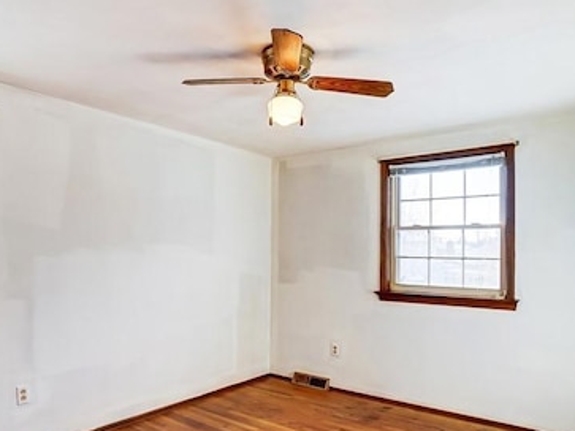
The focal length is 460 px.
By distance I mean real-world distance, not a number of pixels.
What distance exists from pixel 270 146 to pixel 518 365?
2.73 metres

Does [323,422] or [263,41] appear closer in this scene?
[263,41]

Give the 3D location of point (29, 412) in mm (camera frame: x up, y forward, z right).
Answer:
(-1262, 2666, -1654)

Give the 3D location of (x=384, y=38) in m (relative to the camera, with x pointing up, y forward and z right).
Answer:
(0.81, 2.27, 0.44)

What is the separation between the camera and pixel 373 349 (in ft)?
13.5

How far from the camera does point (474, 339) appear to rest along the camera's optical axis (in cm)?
368

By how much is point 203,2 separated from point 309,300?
3226 mm

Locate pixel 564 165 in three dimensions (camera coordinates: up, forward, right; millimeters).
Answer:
(330, 3467, 1929)

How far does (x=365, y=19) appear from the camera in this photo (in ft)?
6.83

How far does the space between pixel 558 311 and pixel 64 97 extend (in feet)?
12.2

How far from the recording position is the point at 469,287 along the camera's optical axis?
3.80 meters

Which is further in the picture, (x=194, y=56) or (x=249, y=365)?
(x=249, y=365)

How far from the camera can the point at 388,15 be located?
6.73ft

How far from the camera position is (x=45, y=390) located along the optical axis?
108 inches

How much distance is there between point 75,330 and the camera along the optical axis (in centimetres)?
297

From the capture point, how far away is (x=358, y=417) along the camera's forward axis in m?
3.59

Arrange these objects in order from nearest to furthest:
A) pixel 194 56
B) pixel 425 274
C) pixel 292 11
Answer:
1. pixel 292 11
2. pixel 194 56
3. pixel 425 274

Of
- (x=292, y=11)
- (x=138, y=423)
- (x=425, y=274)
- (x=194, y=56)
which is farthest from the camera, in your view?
(x=425, y=274)

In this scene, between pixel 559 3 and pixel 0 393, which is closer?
pixel 559 3

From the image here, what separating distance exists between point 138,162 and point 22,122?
0.88 meters

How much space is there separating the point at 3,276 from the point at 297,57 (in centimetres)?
212

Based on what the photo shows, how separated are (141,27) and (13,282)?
173cm

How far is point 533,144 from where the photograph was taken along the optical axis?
360cm
